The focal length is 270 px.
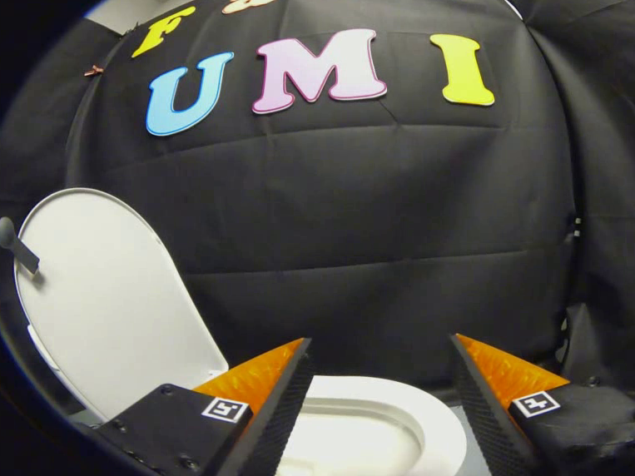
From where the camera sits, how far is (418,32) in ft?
1.803

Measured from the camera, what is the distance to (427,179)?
60.9 centimetres

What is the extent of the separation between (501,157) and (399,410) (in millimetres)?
709

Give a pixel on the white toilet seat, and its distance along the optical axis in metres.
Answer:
(423, 423), 0.280 metres

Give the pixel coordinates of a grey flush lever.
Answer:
(13, 244)

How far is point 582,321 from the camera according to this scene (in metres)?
0.513

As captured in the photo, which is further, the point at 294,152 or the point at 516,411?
the point at 294,152

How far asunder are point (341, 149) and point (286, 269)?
36.3 centimetres

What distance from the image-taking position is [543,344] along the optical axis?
0.613 metres

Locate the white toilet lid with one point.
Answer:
[107,298]

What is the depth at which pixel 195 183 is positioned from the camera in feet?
2.284

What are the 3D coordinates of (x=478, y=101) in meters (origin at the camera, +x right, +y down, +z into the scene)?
(0.411, -0.435, 0.558)

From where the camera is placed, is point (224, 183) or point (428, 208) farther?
point (224, 183)

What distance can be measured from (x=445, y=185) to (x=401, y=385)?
52.6 centimetres

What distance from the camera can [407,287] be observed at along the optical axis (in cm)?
64.5

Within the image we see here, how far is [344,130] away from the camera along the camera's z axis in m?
0.625

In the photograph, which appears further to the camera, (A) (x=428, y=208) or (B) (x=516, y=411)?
(A) (x=428, y=208)

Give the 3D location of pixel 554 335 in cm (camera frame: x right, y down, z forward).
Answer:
(77.1, 40.0, 60.4)

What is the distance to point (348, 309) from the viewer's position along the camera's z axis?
2.198ft

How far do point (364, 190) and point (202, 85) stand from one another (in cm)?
63.9
